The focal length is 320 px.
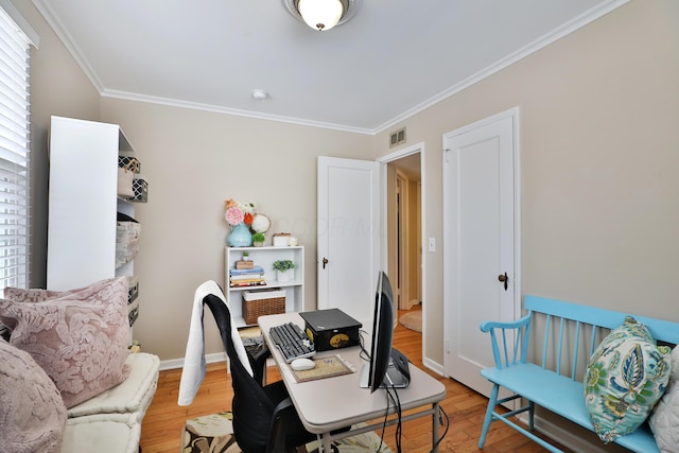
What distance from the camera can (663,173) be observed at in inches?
61.9

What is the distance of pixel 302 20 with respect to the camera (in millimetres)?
1845

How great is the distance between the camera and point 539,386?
5.77 ft

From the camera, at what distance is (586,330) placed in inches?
73.5

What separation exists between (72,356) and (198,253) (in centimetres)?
185

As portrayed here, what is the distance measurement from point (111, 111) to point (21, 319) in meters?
2.27

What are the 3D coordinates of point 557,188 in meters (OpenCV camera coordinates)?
(1.37, -0.24, 2.02)

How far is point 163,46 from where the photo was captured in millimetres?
2137

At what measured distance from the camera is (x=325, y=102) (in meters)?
3.09

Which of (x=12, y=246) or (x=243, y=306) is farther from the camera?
(x=243, y=306)

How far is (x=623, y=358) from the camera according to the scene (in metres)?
1.38

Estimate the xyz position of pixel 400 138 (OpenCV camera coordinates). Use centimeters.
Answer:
(66, -95, 348)

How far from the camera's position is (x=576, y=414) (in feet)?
4.92

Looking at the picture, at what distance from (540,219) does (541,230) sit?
0.08 m

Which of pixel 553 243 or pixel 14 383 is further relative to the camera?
pixel 553 243

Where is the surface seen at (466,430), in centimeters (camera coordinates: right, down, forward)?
(84, 134, 212)

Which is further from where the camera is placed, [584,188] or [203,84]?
[203,84]

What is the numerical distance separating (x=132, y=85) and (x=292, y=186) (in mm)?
1667

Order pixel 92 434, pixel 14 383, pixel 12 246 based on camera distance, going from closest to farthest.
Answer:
pixel 14 383 < pixel 92 434 < pixel 12 246

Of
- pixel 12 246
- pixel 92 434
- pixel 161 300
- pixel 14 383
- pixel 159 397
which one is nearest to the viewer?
pixel 14 383

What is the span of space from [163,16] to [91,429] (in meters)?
2.08

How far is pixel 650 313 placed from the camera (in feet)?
5.25

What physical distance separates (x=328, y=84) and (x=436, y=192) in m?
1.36
